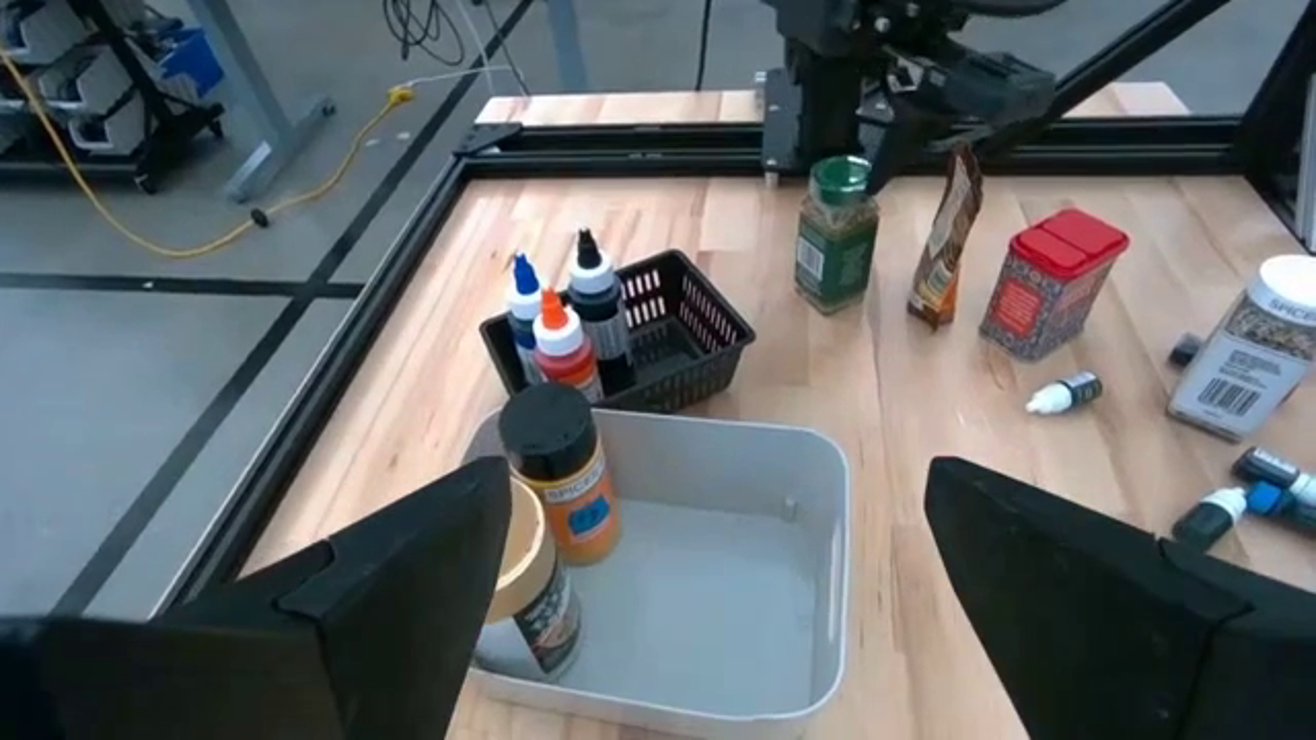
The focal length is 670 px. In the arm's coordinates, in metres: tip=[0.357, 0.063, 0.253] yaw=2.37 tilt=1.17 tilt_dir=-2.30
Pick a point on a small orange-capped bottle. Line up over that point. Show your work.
Small orange-capped bottle: at (564, 350)
Where the gripper would land: below the image
Offset right in the image ~ -0.082 m
Offset up in the image ~ 0.220 m
Image right, in the arm's axes = (cos(yaw), sin(yaw)) = (cos(2.37), sin(2.37)) = (-0.717, 0.697)
Image up, in the arm's axes = (-sin(yaw), cos(yaw)) = (-0.697, -0.717)
Move = offset right * image right + offset up * image up = -0.082 * (-0.717, 0.697) + 0.220 * (-0.697, -0.717) = (-0.095, -0.215) m
New position = tip + move = (0.357, 0.063) + (-0.095, -0.215) = (0.262, -0.152) m
Length of the move = sqrt((-0.095)**2 + (-0.215)**2) = 0.235 m
Lined up before the move (within 0.02 m)? 0.235 >= 0.02, so no
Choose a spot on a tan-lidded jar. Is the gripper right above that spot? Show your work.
Tan-lidded jar: at (527, 640)
Where the gripper would land: below the image
Offset right in the image ~ -0.094 m
Offset up in the image ~ 0.074 m
Image right, in the arm's axes = (cos(yaw), sin(yaw)) = (cos(2.37), sin(2.37)) = (-0.717, 0.697)
Image up, in the arm's axes = (-sin(yaw), cos(yaw)) = (-0.697, -0.717)
Move = offset right * image right + offset up * image up = -0.094 * (-0.717, 0.697) + 0.074 * (-0.697, -0.717) = (0.016, -0.119) m
New position = tip + move = (0.357, 0.063) + (0.016, -0.119) = (0.373, -0.056) m
Length of the move = sqrt(0.016**2 + (-0.119)**2) = 0.120 m
Lined up (within 0.02 m)? 0.120 >= 0.02, so no
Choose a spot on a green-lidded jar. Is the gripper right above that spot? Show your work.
Green-lidded jar: at (837, 212)
Where the gripper would land: below the image
Offset right in the image ~ 0.093 m
Offset up in the image ~ 0.332 m
Image right, in the arm's axes = (cos(yaw), sin(yaw)) = (cos(2.37), sin(2.37)) = (-0.717, 0.697)
Image up, in the arm's axes = (-sin(yaw), cos(yaw)) = (-0.697, -0.717)
Move = offset right * image right + offset up * image up = 0.093 * (-0.717, 0.697) + 0.332 * (-0.697, -0.717) = (-0.298, -0.173) m
New position = tip + move = (0.357, 0.063) + (-0.298, -0.173) = (0.059, -0.110) m
Length of the move = sqrt((-0.298)**2 + (-0.173)**2) = 0.345 m
Lined up (within 0.02 m)? 0.345 >= 0.02, so no
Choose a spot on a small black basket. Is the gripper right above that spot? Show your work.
Small black basket: at (691, 336)
Where the gripper would land: below the image
Offset right in the image ~ -0.011 m
Offset up in the image ~ 0.316 m
Image right, in the arm's axes = (cos(yaw), sin(yaw)) = (cos(2.37), sin(2.37)) = (-0.717, 0.697)
Image up, in the arm's axes = (-sin(yaw), cos(yaw)) = (-0.697, -0.717)
Move = offset right * image right + offset up * image up = -0.011 * (-0.717, 0.697) + 0.316 * (-0.697, -0.717) = (-0.212, -0.234) m
New position = tip + move = (0.357, 0.063) + (-0.212, -0.234) = (0.145, -0.171) m
Length of the move = sqrt((-0.212)**2 + (-0.234)**2) = 0.316 m
Lined up (within 0.02 m)? 0.316 >= 0.02, so no
